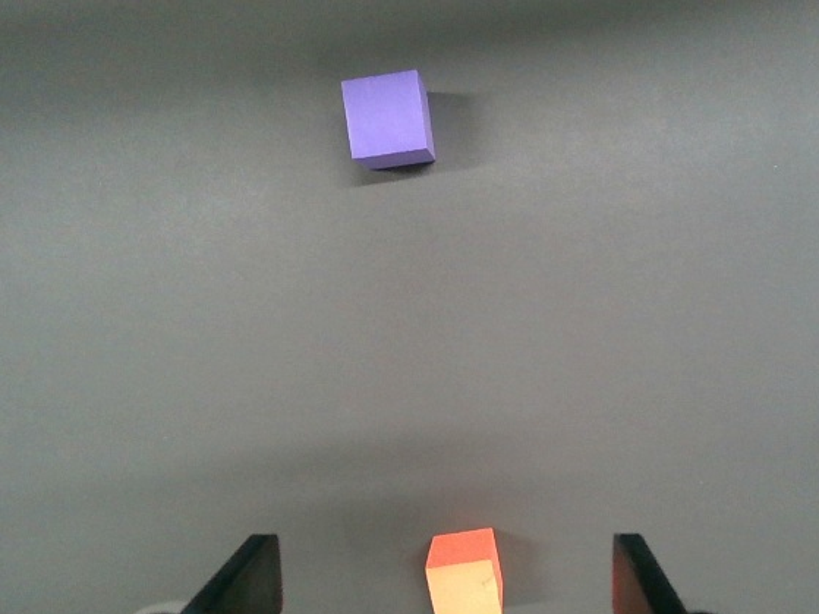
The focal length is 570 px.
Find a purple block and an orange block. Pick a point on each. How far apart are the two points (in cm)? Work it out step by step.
Purple block: at (386, 106), depth ≈ 44.3 cm
Orange block: at (463, 570), depth ≈ 50.4 cm
Offset in the image plane ≈ 39.2 cm
Depth offset = 50.4 - 44.3 = 6.1 cm
Total distance = √(offset in the image plane² + depth offset²) = √(39.2² + 6.1²) = 39.7 cm
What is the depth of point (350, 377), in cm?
53.9
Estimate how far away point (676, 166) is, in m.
0.494
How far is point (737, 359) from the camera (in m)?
0.519
